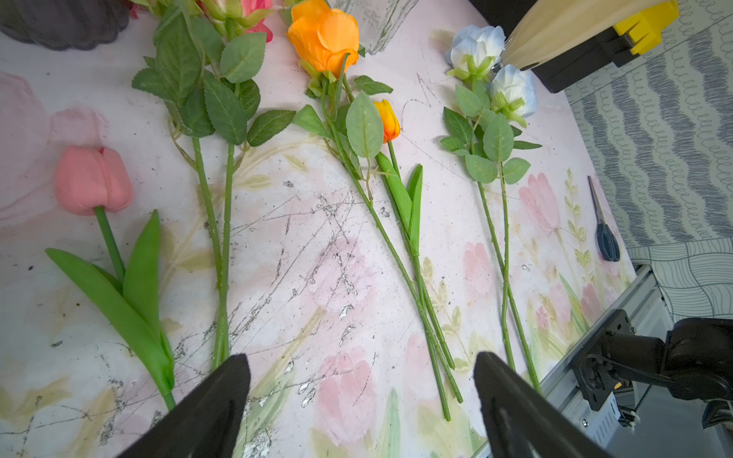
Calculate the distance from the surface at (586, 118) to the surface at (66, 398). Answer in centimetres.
93.4 cm.
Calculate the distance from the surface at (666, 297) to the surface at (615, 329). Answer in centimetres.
27.4 cm.
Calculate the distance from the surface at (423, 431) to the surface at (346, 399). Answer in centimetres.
9.4 cm.
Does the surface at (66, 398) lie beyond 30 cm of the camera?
No.
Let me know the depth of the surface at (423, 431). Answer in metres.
0.262 m.
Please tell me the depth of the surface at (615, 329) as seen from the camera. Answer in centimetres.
43.9 cm.
